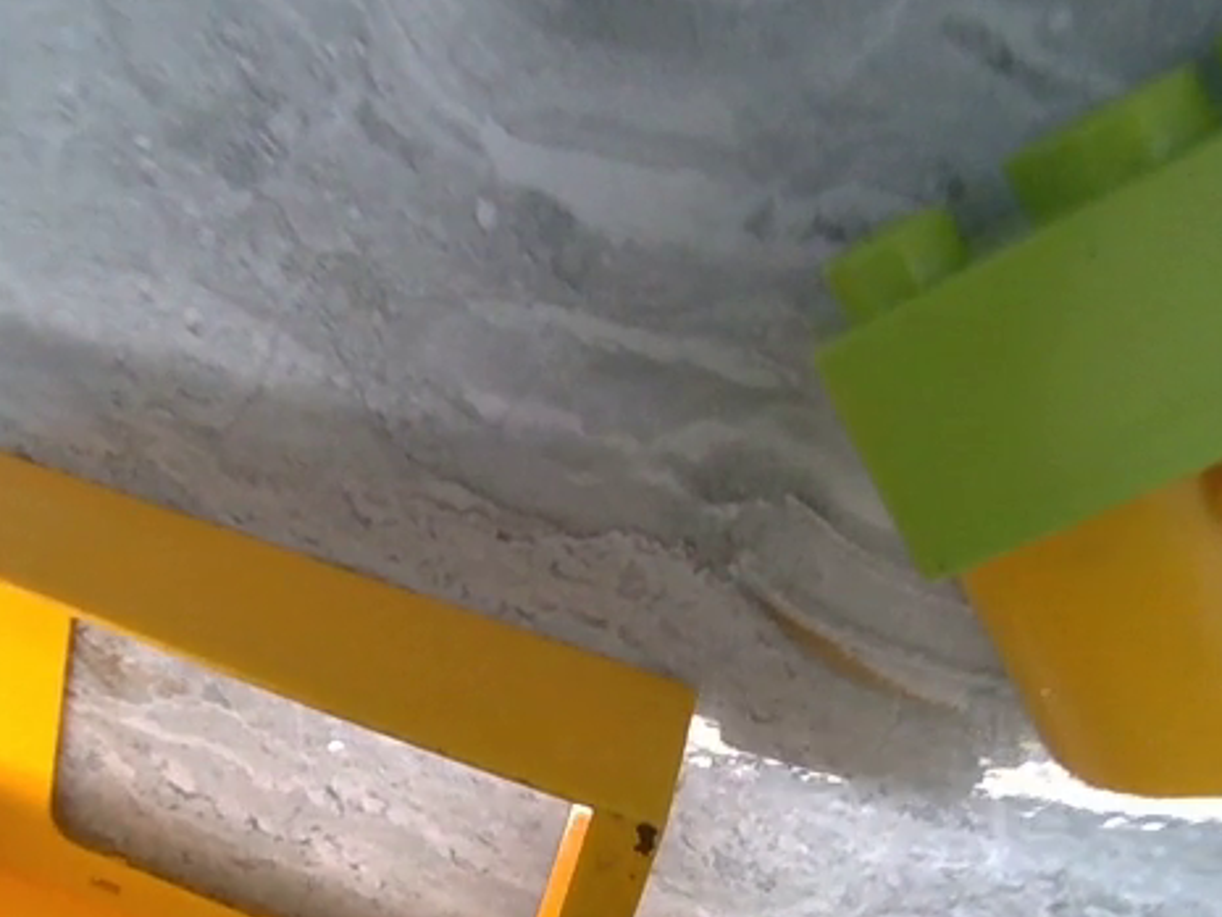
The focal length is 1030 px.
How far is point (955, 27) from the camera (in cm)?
8.9
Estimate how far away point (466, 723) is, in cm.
9.4
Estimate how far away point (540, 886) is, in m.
0.130
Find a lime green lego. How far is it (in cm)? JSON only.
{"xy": [1031, 384], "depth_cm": 6.8}
